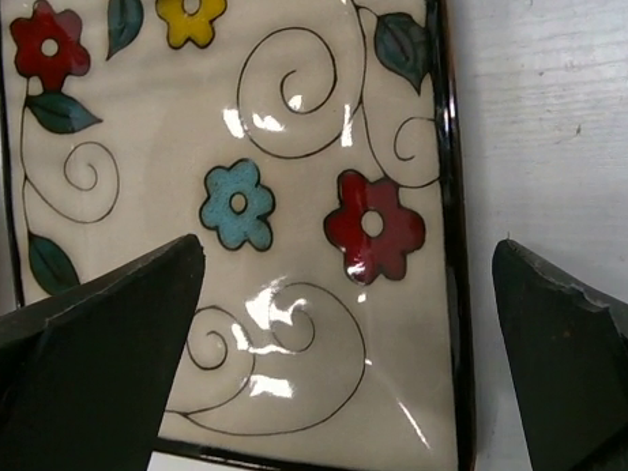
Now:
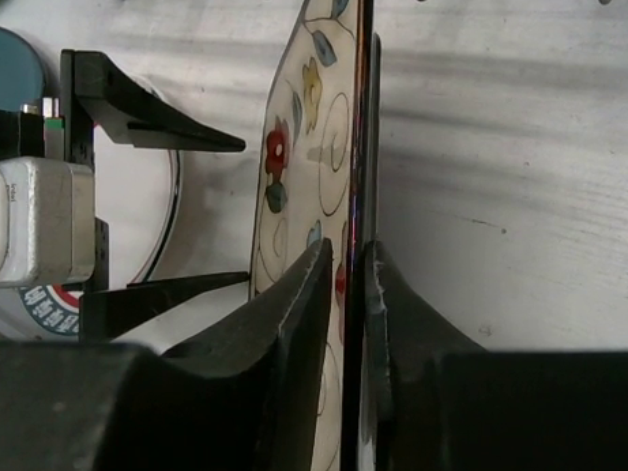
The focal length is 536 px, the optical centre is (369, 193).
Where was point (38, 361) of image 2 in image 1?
on the gripper
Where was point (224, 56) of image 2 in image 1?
out of view
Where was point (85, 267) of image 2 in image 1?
moved
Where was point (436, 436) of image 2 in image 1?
on the gripper
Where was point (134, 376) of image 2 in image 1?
on the gripper
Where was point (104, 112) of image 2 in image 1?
out of view
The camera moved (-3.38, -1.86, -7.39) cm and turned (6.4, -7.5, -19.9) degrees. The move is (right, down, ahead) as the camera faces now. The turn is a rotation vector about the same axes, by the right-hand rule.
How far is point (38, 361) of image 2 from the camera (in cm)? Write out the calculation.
Same point in image 1: it moves with the camera, so can't triangulate
Depth by eye: about 3.3 cm
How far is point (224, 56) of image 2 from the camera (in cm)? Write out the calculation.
Same point in image 1: out of view, so can't triangulate
Depth by eye: about 39.0 cm
